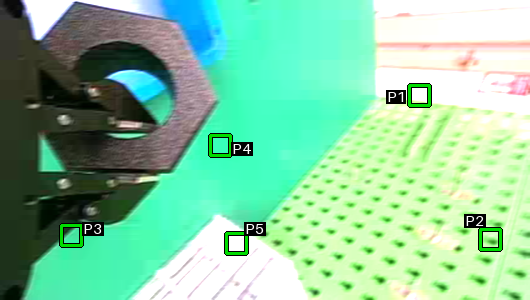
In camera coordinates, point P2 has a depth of 56.9 centimeters.
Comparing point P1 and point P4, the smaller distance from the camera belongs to point P4.
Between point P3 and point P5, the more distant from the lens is point P5.
